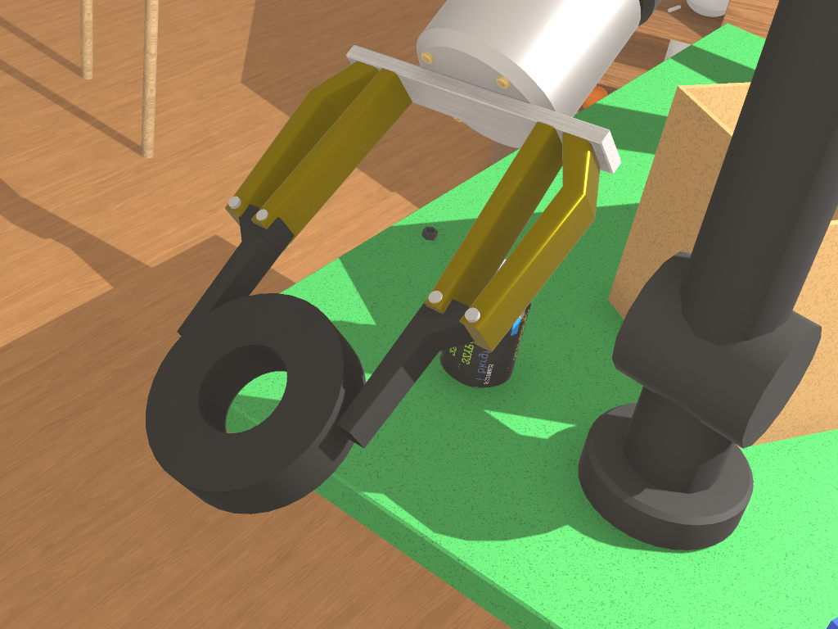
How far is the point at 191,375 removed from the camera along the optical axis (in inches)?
15.76

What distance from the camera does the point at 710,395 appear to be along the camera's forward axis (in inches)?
31.36

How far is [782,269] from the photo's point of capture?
0.749 meters

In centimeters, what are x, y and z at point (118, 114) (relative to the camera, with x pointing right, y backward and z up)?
(-71.1, -285.5, 47.3)

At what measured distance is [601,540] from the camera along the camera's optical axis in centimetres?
87.3

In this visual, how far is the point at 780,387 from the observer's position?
2.660 ft

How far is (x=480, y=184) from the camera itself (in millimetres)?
1236

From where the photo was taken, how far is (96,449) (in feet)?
6.581

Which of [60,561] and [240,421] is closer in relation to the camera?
[240,421]

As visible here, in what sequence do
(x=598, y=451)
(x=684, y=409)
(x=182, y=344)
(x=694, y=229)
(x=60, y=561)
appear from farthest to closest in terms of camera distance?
(x=60, y=561), (x=694, y=229), (x=598, y=451), (x=684, y=409), (x=182, y=344)

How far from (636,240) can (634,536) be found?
29.3 centimetres

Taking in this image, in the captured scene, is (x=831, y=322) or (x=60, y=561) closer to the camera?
(x=831, y=322)

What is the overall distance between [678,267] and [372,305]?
0.312 meters

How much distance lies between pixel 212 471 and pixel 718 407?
1.627 ft

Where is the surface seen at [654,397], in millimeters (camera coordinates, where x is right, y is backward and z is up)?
(165, -850, -58)

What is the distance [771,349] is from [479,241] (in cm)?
44.7

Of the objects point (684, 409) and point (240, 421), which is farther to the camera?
point (240, 421)

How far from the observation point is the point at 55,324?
2233mm

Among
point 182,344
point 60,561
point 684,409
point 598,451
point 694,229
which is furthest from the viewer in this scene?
point 60,561

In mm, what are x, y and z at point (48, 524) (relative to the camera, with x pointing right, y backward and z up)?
(-572, -1867, -324)

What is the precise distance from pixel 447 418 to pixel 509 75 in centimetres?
56.8

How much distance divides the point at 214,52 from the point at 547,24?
2.897m

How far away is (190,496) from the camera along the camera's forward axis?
77.09 inches
